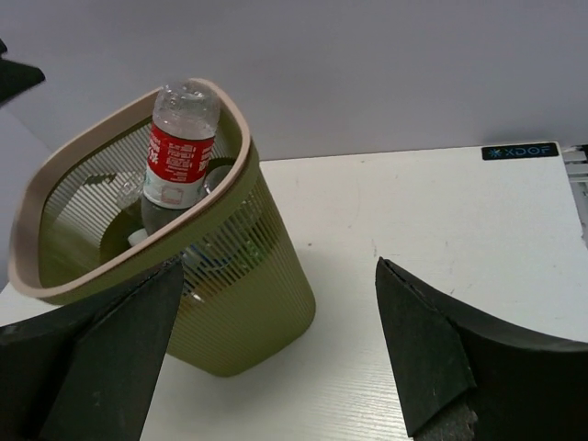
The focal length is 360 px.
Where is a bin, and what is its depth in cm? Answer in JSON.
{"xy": [248, 299], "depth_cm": 39.2}
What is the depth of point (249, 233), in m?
0.340
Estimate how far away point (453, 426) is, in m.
0.080
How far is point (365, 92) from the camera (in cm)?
60.7
